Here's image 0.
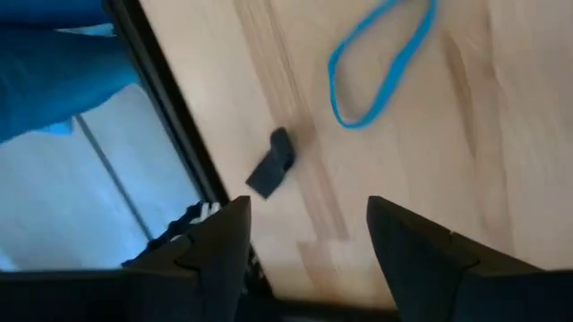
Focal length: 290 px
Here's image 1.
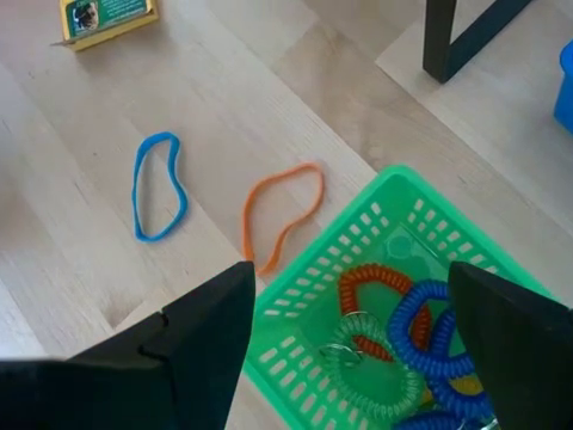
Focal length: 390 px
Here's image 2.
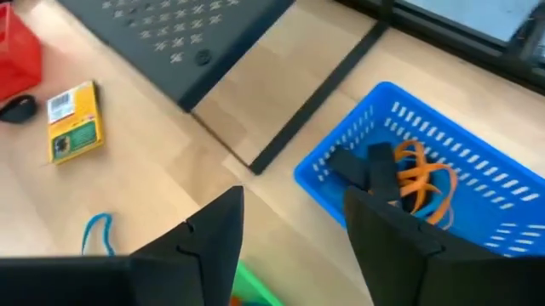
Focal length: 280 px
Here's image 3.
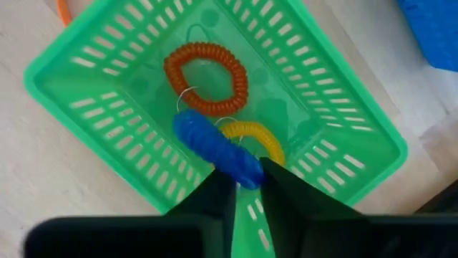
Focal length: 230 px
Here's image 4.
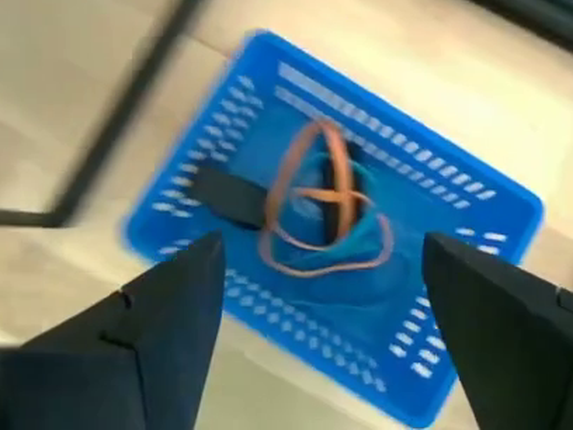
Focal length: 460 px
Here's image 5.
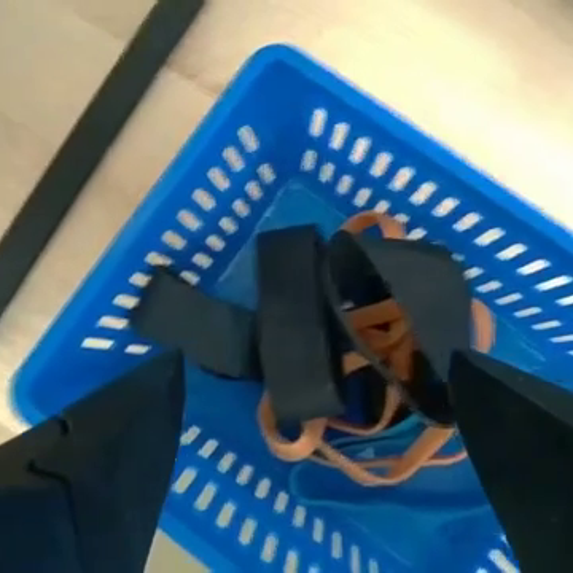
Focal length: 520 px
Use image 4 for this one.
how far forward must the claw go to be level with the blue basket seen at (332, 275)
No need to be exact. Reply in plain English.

Measured along the approach axis, the fingertips are short of the blue basket seen at (332, 275) by 4 inches.

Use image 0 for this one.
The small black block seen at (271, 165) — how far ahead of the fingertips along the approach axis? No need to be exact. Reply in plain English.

Depth-wise, along the approach, the small black block seen at (271, 165) lies in front of the fingers by 3 inches.

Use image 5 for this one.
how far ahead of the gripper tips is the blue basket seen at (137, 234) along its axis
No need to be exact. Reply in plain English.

Projected onto the approach axis, the distance from the fingertips to the blue basket seen at (137, 234) comes to 1 inch.

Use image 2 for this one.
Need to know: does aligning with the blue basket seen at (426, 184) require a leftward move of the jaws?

no

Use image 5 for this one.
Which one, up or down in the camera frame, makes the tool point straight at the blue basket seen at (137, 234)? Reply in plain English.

Pointing the TCP at the blue basket seen at (137, 234) means moving it in the image up.

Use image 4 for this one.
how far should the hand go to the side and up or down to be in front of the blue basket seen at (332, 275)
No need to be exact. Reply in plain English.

In the plane normal to the approach direction, the tool must move to align with the blue basket seen at (332, 275) by 0 inches to the right and 3 inches down.

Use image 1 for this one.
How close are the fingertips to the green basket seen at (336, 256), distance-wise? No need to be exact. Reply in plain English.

The separation between the fingertips and the green basket seen at (336, 256) measures 3 inches.

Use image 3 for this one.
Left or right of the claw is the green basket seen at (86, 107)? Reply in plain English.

Relative to the end effector, the green basket seen at (86, 107) falls on the left.

